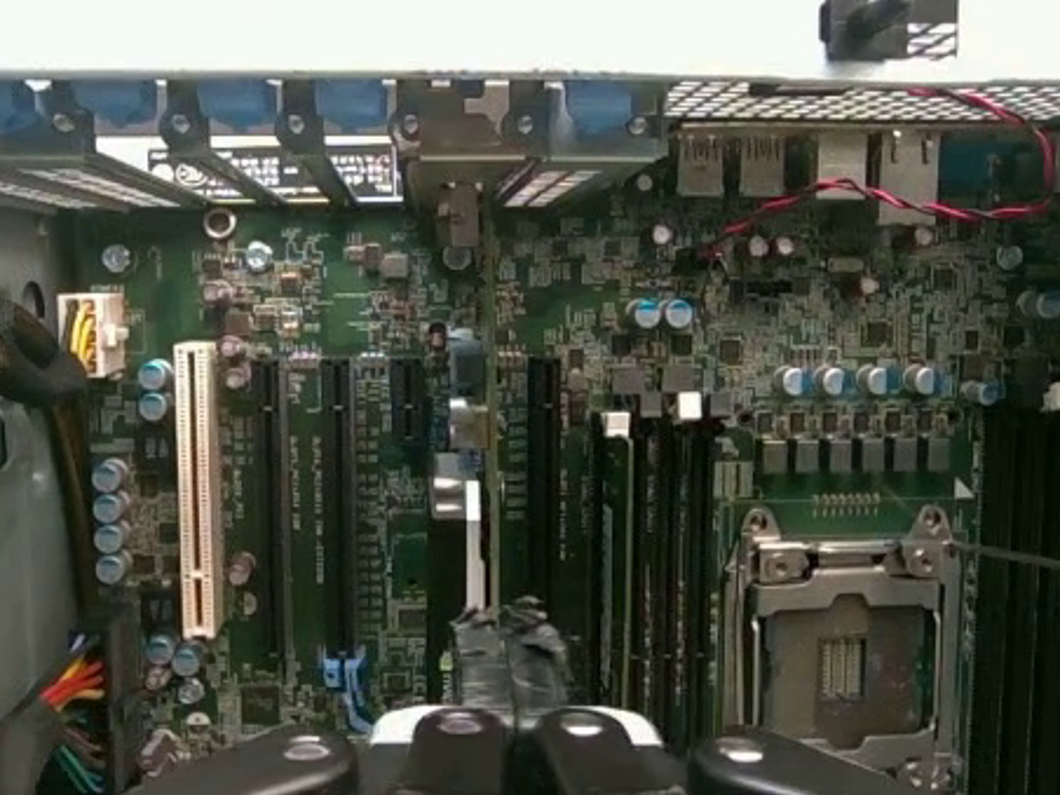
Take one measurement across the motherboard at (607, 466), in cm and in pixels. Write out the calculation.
Real span ≈ 27.5 cm
Endpoints: (94, 456), (985, 475)
Apparent span = √((985 - 94)² + (475 - 456)²) = 891 px
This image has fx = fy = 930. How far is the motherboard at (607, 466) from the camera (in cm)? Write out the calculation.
Distance from the camera = focal length × real span / apparent span = 930 × 27.5 / 891 = 28.7 cm
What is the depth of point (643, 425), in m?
0.268
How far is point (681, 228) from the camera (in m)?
0.277
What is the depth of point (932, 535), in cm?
28.8
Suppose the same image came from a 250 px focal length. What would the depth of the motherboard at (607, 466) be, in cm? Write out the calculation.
Distance from the camera = focal length × real span / apparent span = 250 × 27.5 / 891 = 7.7 cm
